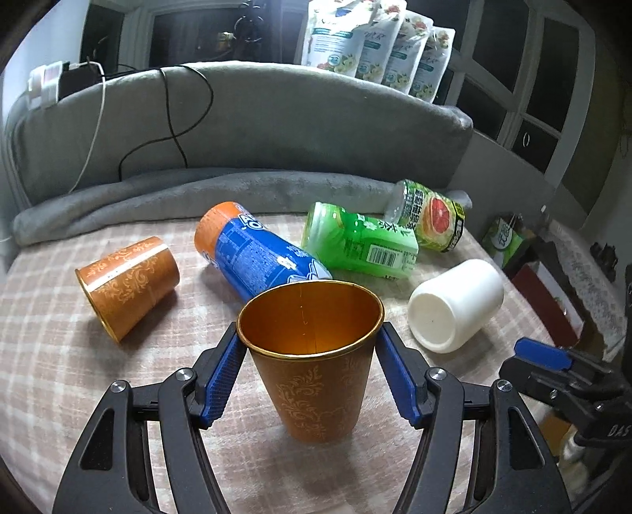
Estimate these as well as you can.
| the green bottle at 343,240 real width | 57 mm |
| farthest of the orange cup at 123,284 and the green bottle at 343,240 | the green bottle |
| true distance the green bottle at 343,240 to the white cup at 453,304 | 115 mm |
